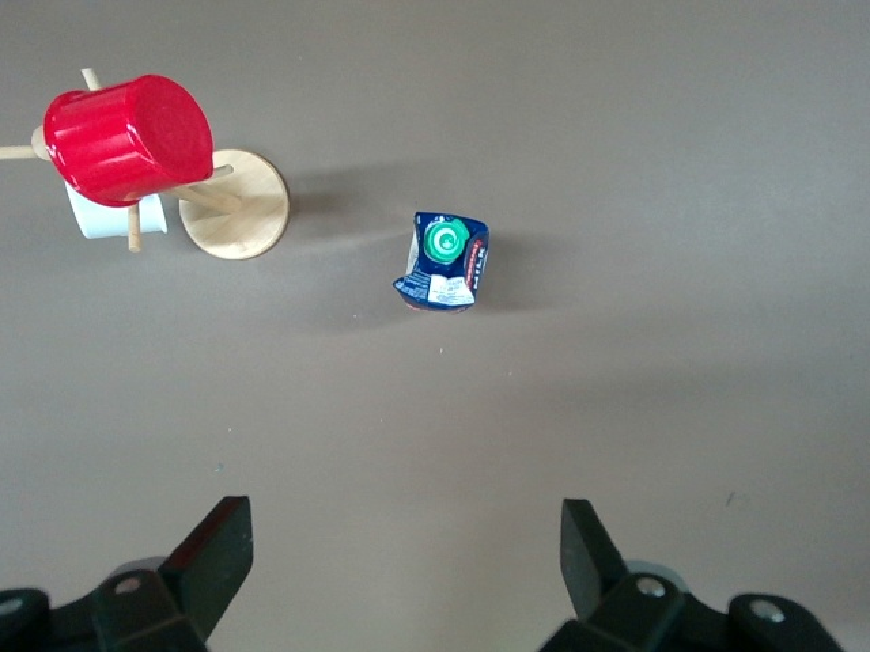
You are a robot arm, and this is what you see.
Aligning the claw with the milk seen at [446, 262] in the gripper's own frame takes 1.6 cm right and 9.4 cm up.
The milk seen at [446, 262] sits 27.9 cm from the gripper's fingertips.
